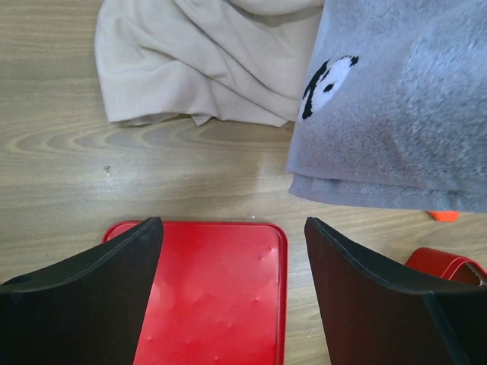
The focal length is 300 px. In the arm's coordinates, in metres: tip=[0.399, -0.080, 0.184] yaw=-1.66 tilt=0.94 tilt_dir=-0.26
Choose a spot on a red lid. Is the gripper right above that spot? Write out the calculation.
Red lid: pixel (217, 306)
Where the gripper would land: (203, 211)
Gap right in the image ~ 0.015 m
Gap up in the image ~ -0.098 m
Image right, in the arm's axes = (cos(yaw), sin(yaw)) = (cos(-1.66), sin(-1.66)) = (-0.089, -0.996)
Image up, in the arm's axes = (-sin(yaw), cos(yaw)) = (0.996, -0.089)
Move = gap right * image right + gap up * image up = 0.015 * (-0.089, -0.996) + (-0.098) * (0.996, -0.089) = (-0.099, -0.006) m
Goal = tip + move = (0.399, -0.080) + (-0.099, -0.006) = (0.300, -0.086) m
Distance to move = sqrt((-0.099)**2 + (-0.006)**2) = 0.099 m
Lined up (within 0.02 m)? 0.099 >= 0.02, so no
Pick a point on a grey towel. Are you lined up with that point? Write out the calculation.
Grey towel: pixel (391, 129)
Where the gripper would land: (203, 211)
Gap right in the image ~ 0.049 m
Gap up in the image ~ 0.038 m
Image right, in the arm's axes = (cos(yaw), sin(yaw)) = (cos(-1.66), sin(-1.66)) = (-0.089, -0.996)
Image up, in the arm's axes = (-sin(yaw), cos(yaw)) = (0.996, -0.089)
Move = gap right * image right + gap up * image up = 0.049 * (-0.089, -0.996) + 0.038 * (0.996, -0.089) = (0.033, -0.052) m
Goal = tip + move = (0.399, -0.080) + (0.033, -0.052) = (0.432, -0.132) m
Distance to move = sqrt(0.033**2 + (-0.052)**2) = 0.062 m
Lined up (within 0.02 m)? 0.062 >= 0.02, so no
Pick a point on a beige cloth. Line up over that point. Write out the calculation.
Beige cloth: pixel (227, 60)
Where the gripper would land: (203, 211)
Gap right in the image ~ 0.020 m
Gap up in the image ~ 0.150 m
Image right, in the arm's axes = (cos(yaw), sin(yaw)) = (cos(-1.66), sin(-1.66)) = (-0.089, -0.996)
Image up, in the arm's axes = (-sin(yaw), cos(yaw)) = (0.996, -0.089)
Move = gap right * image right + gap up * image up = 0.020 * (-0.089, -0.996) + 0.150 * (0.996, -0.089) = (0.148, -0.033) m
Goal = tip + move = (0.399, -0.080) + (0.148, -0.033) = (0.547, -0.113) m
Distance to move = sqrt(0.148**2 + (-0.033)**2) = 0.152 m
Lined up before the move (within 0.02 m)? 0.152 >= 0.02, so no
